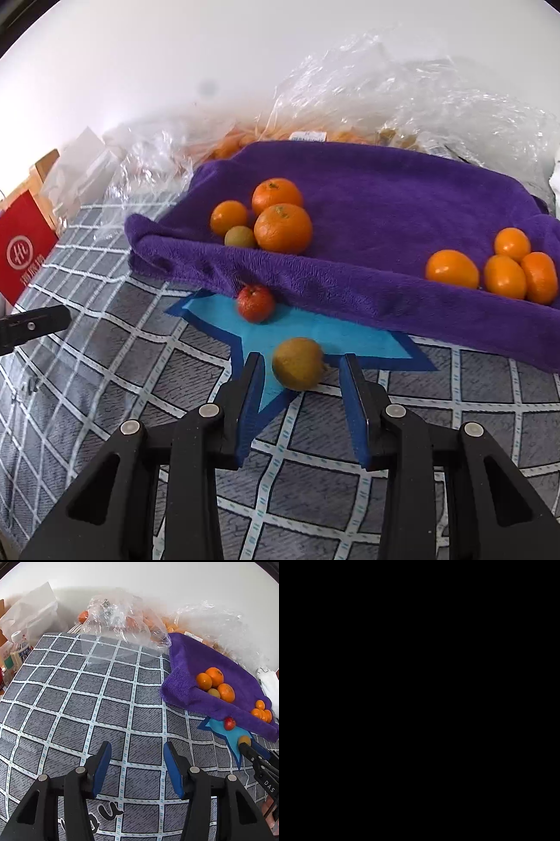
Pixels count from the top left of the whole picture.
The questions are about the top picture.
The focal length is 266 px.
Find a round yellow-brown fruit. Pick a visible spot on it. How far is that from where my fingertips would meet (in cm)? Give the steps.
Where the fingertips would meet: at (303, 366), depth ≈ 12.9 cm
Round yellow-brown fruit: at (299, 363), depth ≈ 12.3 cm
Forward = object depth - fingertip depth = 12.3 - 12.9 = -0.6 cm
Right of the fingertips ≈ -0.2 cm
Down from the fingertips ≈ -0.3 cm
Straight-line distance = √(forward² + right² + down²) = √((-0.6)² + (-0.2)² + (-0.3)²) = 0.7 cm
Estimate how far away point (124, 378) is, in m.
0.140
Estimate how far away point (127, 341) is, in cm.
16.0
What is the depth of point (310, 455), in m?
0.110
